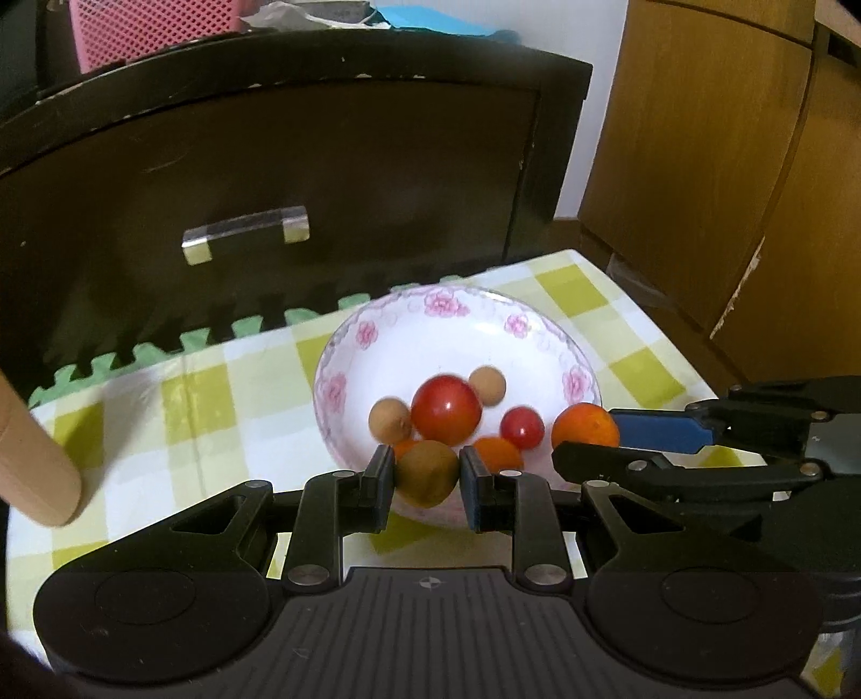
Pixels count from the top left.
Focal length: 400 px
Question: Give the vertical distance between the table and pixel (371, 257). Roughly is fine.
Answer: Its height is 3 cm.

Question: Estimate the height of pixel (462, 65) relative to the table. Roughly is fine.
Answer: It's 19 cm up.

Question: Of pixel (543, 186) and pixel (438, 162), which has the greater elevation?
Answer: It's pixel (438, 162).

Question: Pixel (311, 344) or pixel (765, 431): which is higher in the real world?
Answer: It's pixel (765, 431).

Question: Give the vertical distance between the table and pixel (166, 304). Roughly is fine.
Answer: Its height is 3 cm.

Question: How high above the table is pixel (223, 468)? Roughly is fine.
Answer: Its height is 0 cm.

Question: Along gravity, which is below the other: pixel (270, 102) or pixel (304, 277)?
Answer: Pixel (304, 277) is lower.

